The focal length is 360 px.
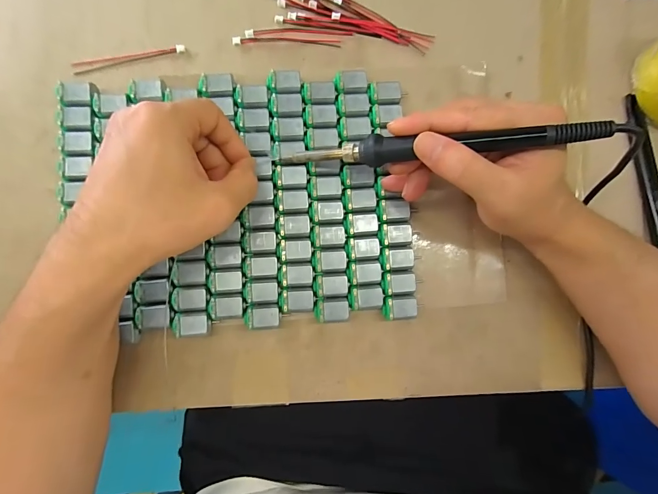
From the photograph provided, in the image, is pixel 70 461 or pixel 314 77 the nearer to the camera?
pixel 70 461

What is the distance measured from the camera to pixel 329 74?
0.302 meters

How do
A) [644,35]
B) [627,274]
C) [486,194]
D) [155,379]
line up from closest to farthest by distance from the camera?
[486,194] → [627,274] → [155,379] → [644,35]

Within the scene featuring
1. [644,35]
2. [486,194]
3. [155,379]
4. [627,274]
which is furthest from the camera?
[644,35]

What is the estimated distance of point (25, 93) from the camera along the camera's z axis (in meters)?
0.286

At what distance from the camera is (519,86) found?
0.314 metres

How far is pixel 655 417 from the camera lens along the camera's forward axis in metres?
0.278

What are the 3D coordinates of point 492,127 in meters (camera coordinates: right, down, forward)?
(0.100, -0.073, 0.219)

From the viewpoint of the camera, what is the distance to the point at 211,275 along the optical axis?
0.896ft

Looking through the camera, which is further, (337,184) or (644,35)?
(644,35)

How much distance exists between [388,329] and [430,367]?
0.150 ft

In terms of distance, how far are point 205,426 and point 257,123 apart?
1.209 ft

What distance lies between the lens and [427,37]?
1.013ft

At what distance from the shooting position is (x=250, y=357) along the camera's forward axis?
0.288 m

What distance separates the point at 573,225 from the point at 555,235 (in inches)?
0.53

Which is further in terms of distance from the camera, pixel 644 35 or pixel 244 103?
pixel 644 35

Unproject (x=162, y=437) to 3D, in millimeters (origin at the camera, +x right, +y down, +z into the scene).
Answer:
(-247, 283, 529)

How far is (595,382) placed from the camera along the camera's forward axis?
300 mm

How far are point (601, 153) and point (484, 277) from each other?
14.2 centimetres

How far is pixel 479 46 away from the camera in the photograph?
31.5 centimetres

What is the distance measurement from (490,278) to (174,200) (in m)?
0.252

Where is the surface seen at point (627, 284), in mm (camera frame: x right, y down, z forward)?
(204, 26, 243)

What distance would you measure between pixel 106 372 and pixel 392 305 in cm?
20.7
